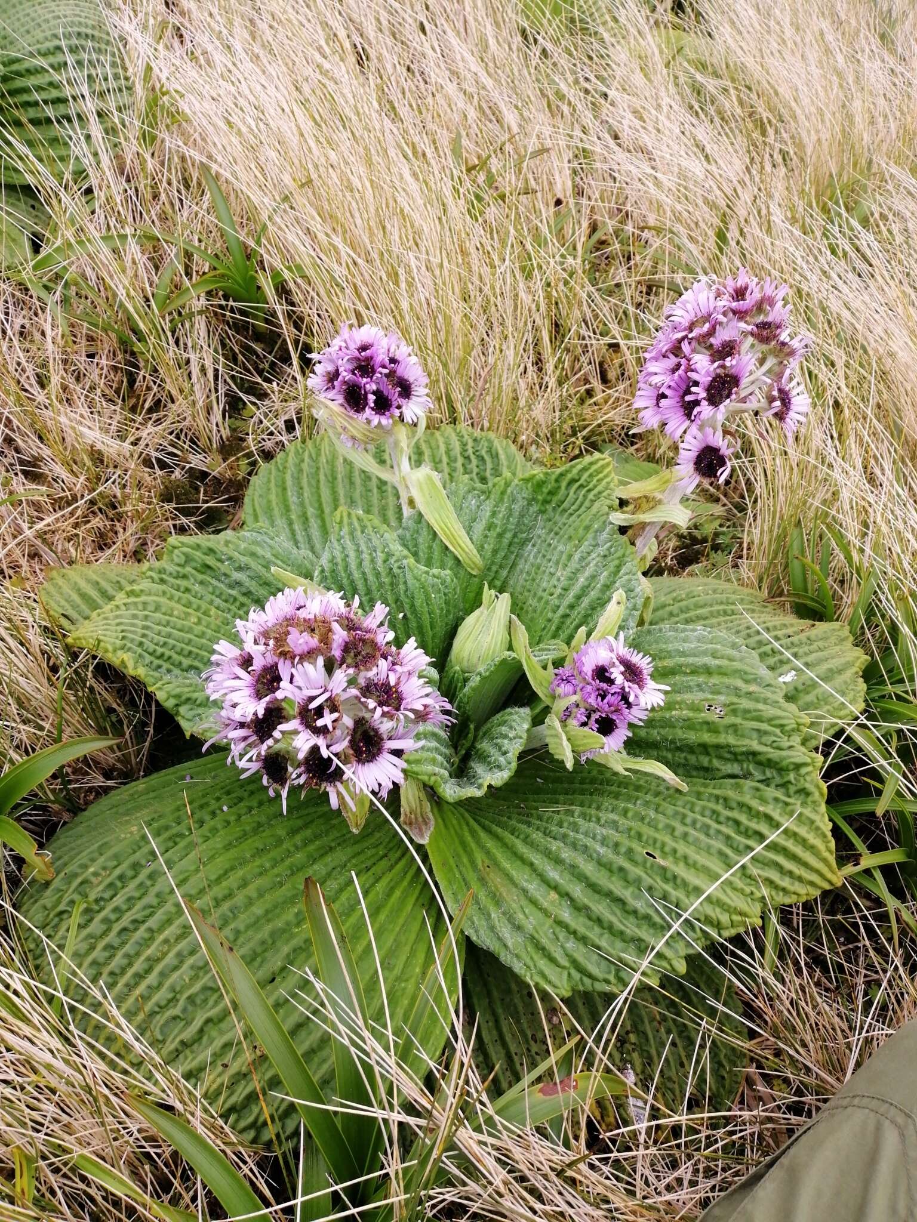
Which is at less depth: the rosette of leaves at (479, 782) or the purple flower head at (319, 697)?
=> the purple flower head
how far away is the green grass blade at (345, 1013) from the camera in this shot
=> 26.5 in
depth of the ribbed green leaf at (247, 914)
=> 29.1 in
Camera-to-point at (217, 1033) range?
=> 27.9 in
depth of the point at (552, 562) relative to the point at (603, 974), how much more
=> 6.1 in
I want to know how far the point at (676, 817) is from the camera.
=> 30.0 in
